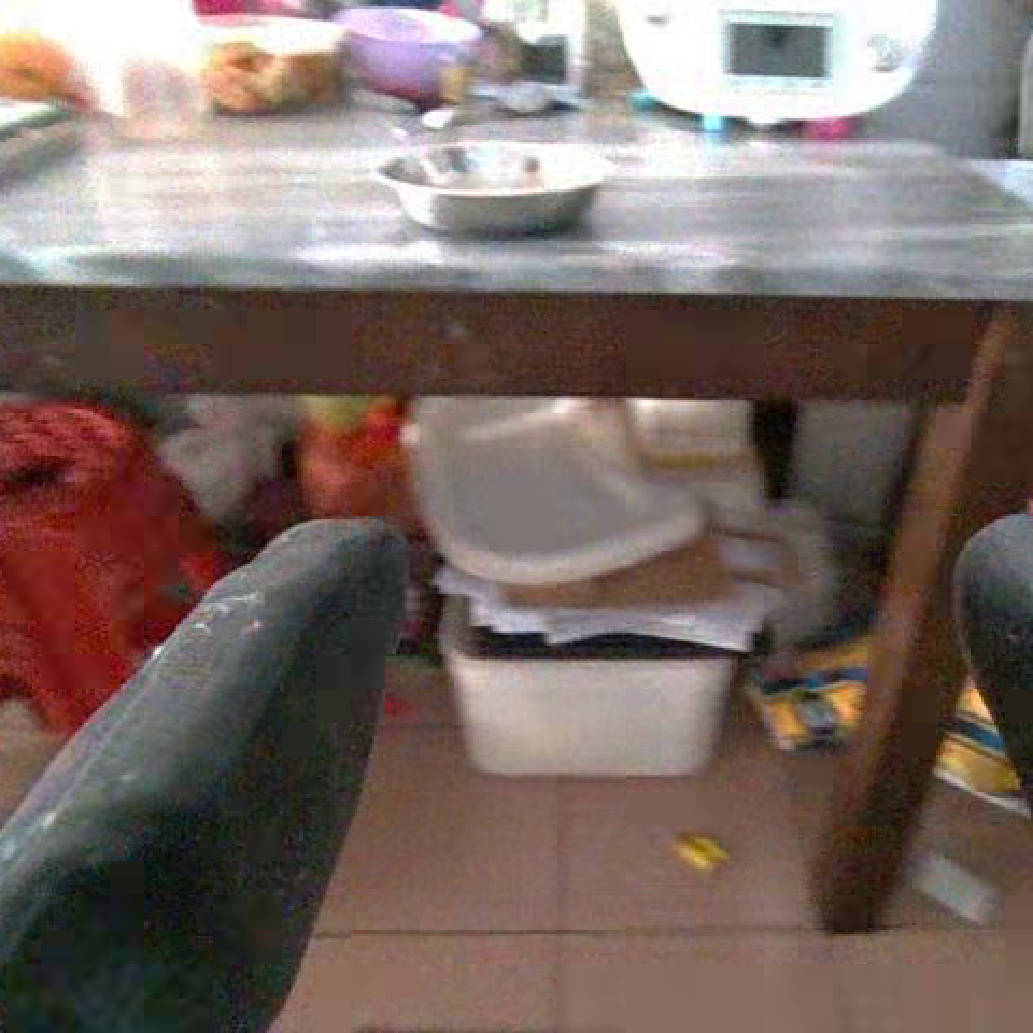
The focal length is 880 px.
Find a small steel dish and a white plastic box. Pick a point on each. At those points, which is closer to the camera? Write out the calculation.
Small steel dish: pixel (470, 199), depth ≈ 47.2 cm
White plastic box: pixel (586, 709), depth ≈ 99.3 cm
Compare the depths: 47.2 < 99.3
Closer: small steel dish
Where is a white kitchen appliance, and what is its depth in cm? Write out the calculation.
Pixel: (767, 63)
Edges: (633, 62), (920, 62)
Apparent size = 920 - 633 = 287 px
True size ≈ 26.4 cm
Distance = focal length * true size / apparent size = 880 * 26.4 / 287 = 80.9 cm
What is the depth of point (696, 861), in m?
0.983
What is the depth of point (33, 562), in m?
0.691
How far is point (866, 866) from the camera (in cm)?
85.1
